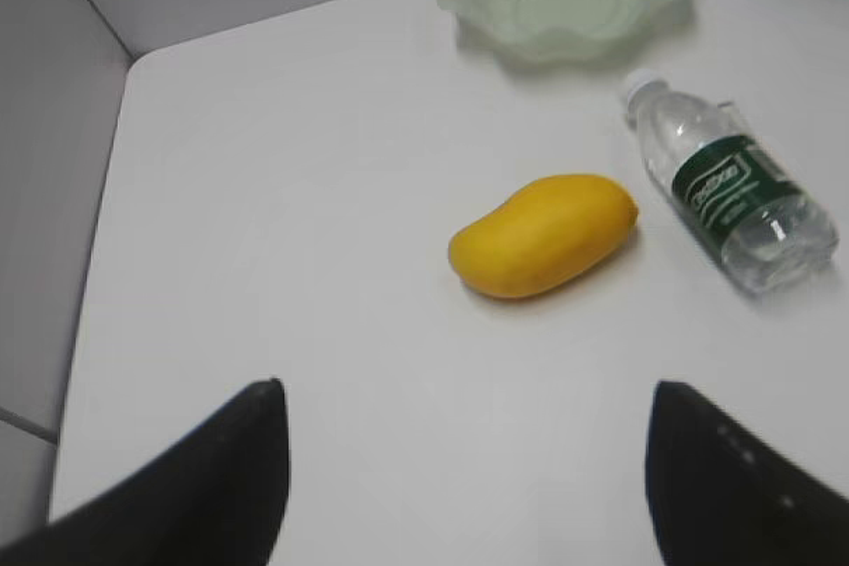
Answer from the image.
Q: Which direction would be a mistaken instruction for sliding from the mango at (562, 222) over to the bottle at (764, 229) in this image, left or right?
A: left
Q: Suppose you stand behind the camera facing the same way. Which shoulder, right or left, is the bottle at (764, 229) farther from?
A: left
